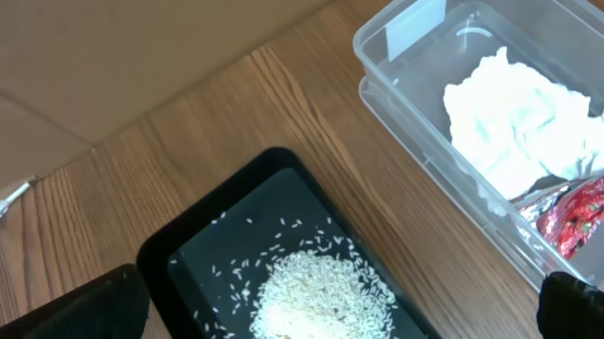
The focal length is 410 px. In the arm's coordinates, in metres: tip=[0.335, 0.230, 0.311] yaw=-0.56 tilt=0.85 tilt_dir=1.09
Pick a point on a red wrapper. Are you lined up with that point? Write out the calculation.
Red wrapper: pixel (590, 204)
Where the gripper would land if it went straight down: (371, 305)
Gap right in the image ~ 0.199 m
Gap up in the image ~ 0.084 m
Image right, in the arm's axes = (cos(yaw), sin(yaw)) = (cos(-0.56), sin(-0.56)) = (0.847, -0.531)
Image up, in the arm's axes = (-sin(yaw), cos(yaw)) = (0.531, 0.847)
Move = gap right * image right + gap up * image up = 0.199 * (0.847, -0.531) + 0.084 * (0.531, 0.847) = (0.213, -0.035) m
New position = tip + move = (0.335, 0.230) + (0.213, -0.035) = (0.548, 0.195) m
Distance to move = sqrt(0.213**2 + (-0.035)**2) = 0.216 m
Lined up (within 0.02 m)? 0.216 >= 0.02, so no
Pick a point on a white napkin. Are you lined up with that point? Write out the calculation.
White napkin: pixel (533, 122)
Where the gripper would land if it went straight down: (371, 305)
Gap right in the image ~ 0.167 m
Gap up in the image ~ 0.173 m
Image right, in the arm's axes = (cos(yaw), sin(yaw)) = (cos(-0.56), sin(-0.56)) = (0.847, -0.531)
Image up, in the arm's axes = (-sin(yaw), cos(yaw)) = (0.531, 0.847)
Move = gap right * image right + gap up * image up = 0.167 * (0.847, -0.531) + 0.173 * (0.531, 0.847) = (0.233, 0.058) m
New position = tip + move = (0.335, 0.230) + (0.233, 0.058) = (0.568, 0.288) m
Distance to move = sqrt(0.233**2 + 0.058**2) = 0.240 m
Lined up (within 0.02 m)? 0.240 >= 0.02, so no
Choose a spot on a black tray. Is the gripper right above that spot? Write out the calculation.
Black tray: pixel (212, 246)
Where the gripper would land if it went straight down: (371, 305)
Gap right in the image ~ -0.162 m
Gap up in the image ~ 0.057 m
Image right, in the arm's axes = (cos(yaw), sin(yaw)) = (cos(-0.56), sin(-0.56)) = (0.847, -0.531)
Image up, in the arm's axes = (-sin(yaw), cos(yaw)) = (0.531, 0.847)
Move = gap right * image right + gap up * image up = -0.162 * (0.847, -0.531) + 0.057 * (0.531, 0.847) = (-0.107, 0.134) m
New position = tip + move = (0.335, 0.230) + (-0.107, 0.134) = (0.228, 0.364) m
Distance to move = sqrt((-0.107)**2 + 0.134**2) = 0.171 m
Lined up (within 0.02 m)? 0.171 >= 0.02, so no
